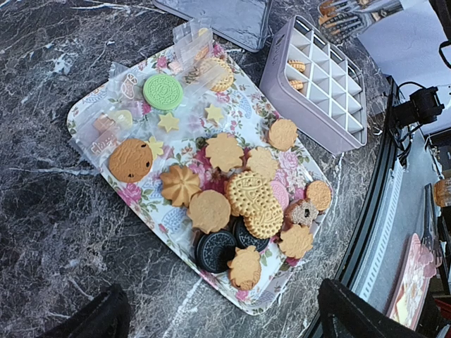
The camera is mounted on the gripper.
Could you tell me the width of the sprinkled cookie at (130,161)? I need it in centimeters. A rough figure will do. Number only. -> 4
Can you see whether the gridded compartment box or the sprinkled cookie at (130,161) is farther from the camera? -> gridded compartment box
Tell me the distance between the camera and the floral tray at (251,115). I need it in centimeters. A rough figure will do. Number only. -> 30
